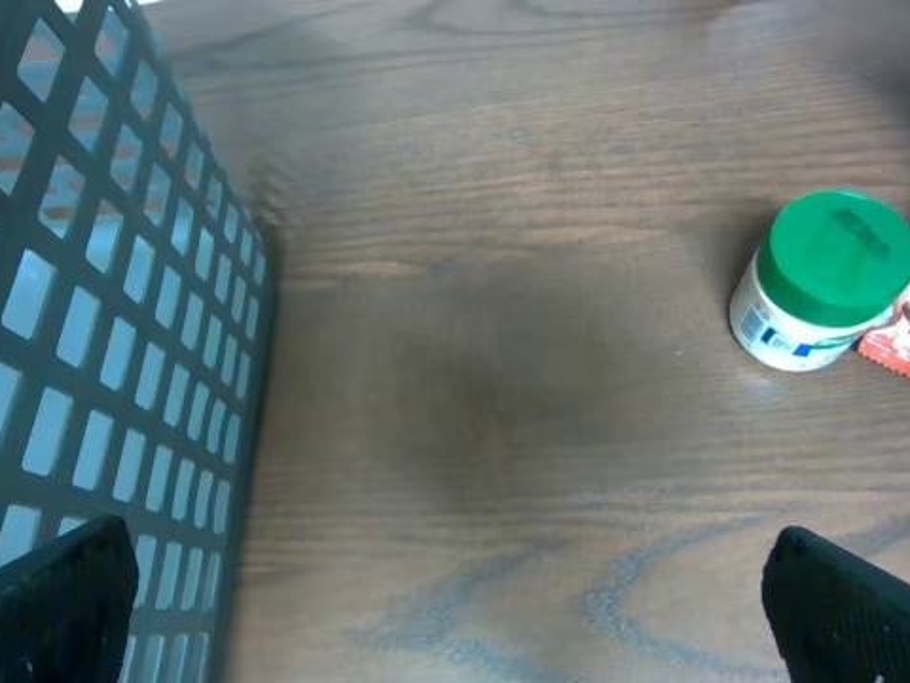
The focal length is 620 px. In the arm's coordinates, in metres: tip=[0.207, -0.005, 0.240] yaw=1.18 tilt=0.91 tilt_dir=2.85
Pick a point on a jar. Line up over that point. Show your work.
Jar: pixel (829, 274)
Going straight down, the gripper lands at: (523, 615)
Gap right in the image ≈ 0.152 m
Gap up in the image ≈ 0.144 m
Image right, in the arm's axes = (cos(yaw), sin(yaw)) = (cos(1.18), sin(1.18)) = (0.381, 0.925)
Image up, in the arm's axes = (-sin(yaw), cos(yaw)) = (-0.925, 0.381)
Move = gap right × image right + gap up × image up = 0.152 × (0.381, 0.925) + 0.144 × (-0.925, 0.381) = (-0.075, 0.195) m
Goal = tip + move = (0.207, -0.005) + (-0.075, 0.195) = (0.132, 0.190) m
Length of the move = √((-0.075)² + 0.195²) = 0.209 m
Lined up already (within 0.02 m)? 0.209 ≥ 0.02, so no
